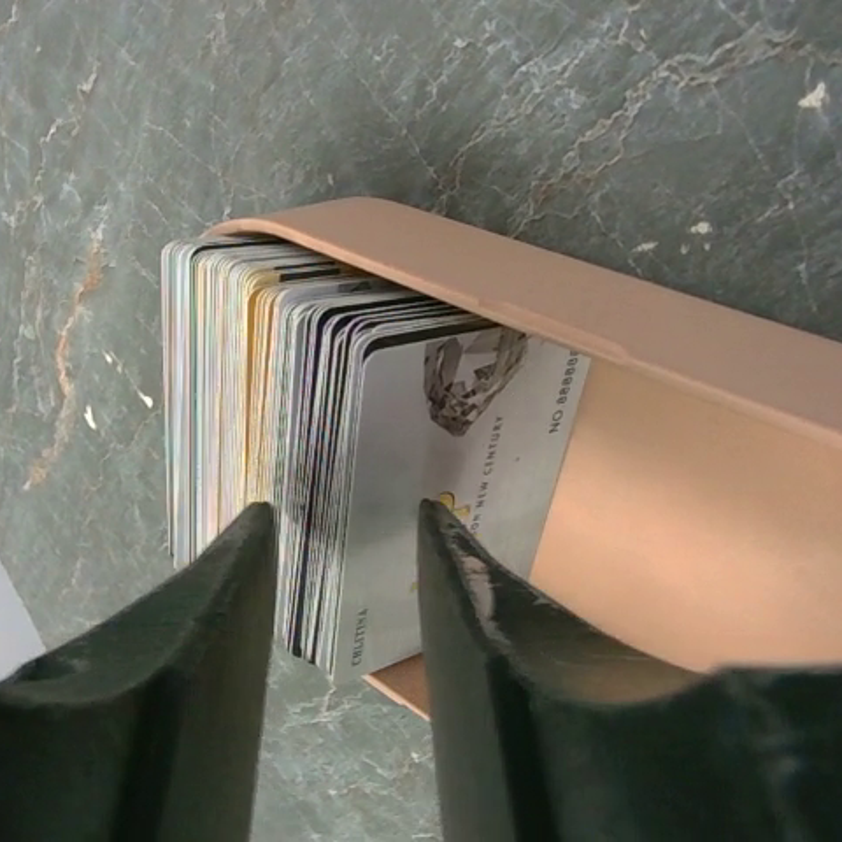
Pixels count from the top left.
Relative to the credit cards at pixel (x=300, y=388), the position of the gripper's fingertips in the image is lower.
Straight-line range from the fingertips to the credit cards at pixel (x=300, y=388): 0.03 meters.
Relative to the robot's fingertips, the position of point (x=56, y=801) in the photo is lower.
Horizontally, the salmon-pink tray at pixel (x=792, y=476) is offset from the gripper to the right.
